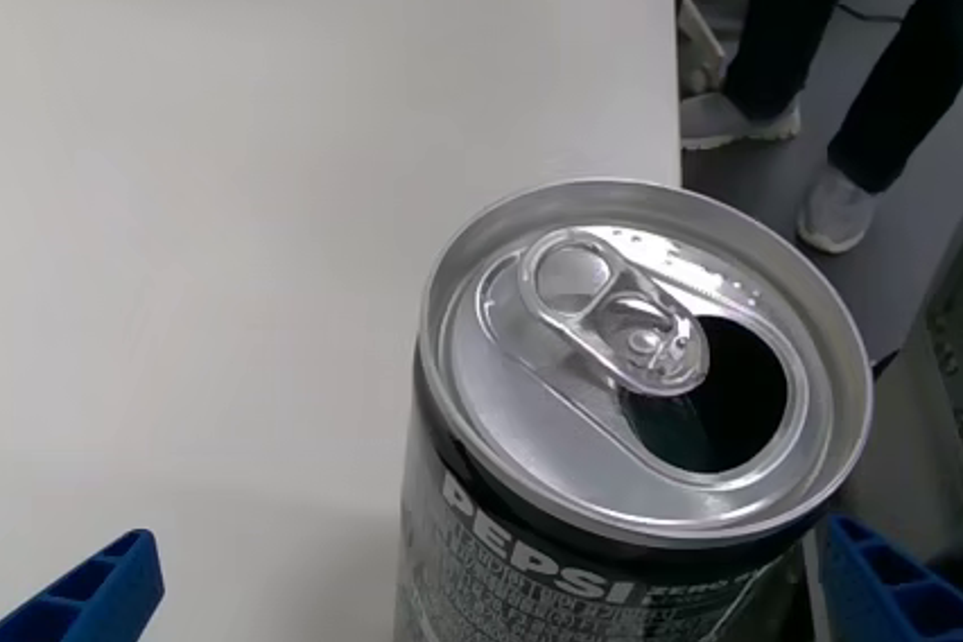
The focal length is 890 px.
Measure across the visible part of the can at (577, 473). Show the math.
True size ≈ 4.8 cm
Opposite edges: (417, 345), (742, 605)
Size in the image = √((742 − 417)² + (605 − 345)²) = 416 px
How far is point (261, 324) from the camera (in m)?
0.23
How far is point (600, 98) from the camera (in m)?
0.31
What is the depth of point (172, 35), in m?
0.31
